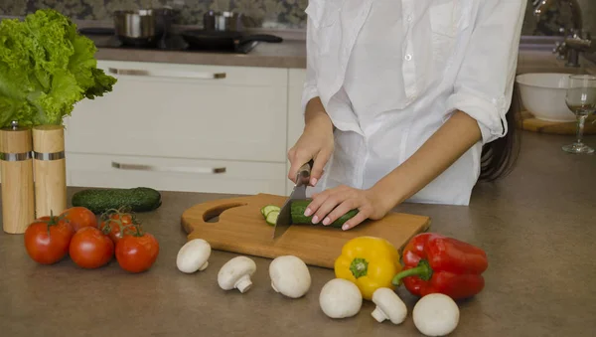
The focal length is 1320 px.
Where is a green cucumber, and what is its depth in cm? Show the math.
Location: (117, 199)
Opposite edges: (72, 199), (160, 199)
Span in pixels = 160 - 72 = 88 px
True span ≈ 14.4 cm
Depth = focal length × true span / span in pixels = 1320 × 14.4 / 88 = 216.0 cm
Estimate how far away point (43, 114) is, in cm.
201.4
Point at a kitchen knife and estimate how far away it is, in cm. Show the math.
Location: (294, 195)
Opposite edges: (274, 238), (311, 159)
Span in pixels = √((311 - 274)² + (238 - 159)²) = 87 px
True span ≈ 13.8 cm
Depth = focal length × true span / span in pixels = 1320 × 13.8 / 87 = 209.4 cm
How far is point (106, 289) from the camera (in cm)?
184.1
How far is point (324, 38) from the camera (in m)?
2.434
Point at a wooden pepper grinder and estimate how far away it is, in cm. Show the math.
Location: (50, 170)
Opposite edges: (48, 125), (50, 214)
Span in pixels = √((50 - 48)² + (214 - 125)²) = 89 px
True span ≈ 13.6 cm
Depth = focal length × true span / span in pixels = 1320 × 13.6 / 89 = 201.7 cm
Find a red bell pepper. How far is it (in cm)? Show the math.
Location: (442, 266)
Opposite edges: (403, 262), (484, 270)
Span in pixels = √((484 - 403)² + (270 - 262)²) = 81 px
True span ≈ 11.1 cm
Depth = focal length × true span / span in pixels = 1320 × 11.1 / 81 = 180.9 cm
